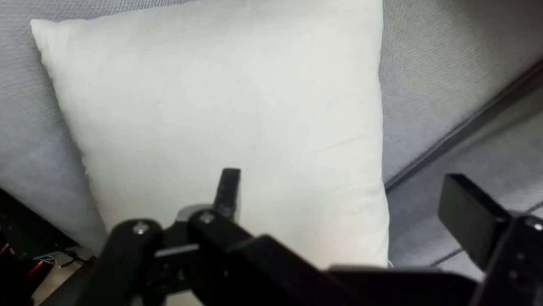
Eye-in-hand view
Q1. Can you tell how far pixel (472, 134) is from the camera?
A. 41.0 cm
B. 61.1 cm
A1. A

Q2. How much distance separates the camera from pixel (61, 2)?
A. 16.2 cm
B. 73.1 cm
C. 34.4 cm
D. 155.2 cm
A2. C

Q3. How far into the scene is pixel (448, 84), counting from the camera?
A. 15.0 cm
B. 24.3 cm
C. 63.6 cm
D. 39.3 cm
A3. D

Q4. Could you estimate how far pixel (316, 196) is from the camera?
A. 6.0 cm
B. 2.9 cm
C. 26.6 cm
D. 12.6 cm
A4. C

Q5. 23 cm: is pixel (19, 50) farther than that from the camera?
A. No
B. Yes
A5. B

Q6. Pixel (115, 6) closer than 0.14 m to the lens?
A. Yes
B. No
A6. B

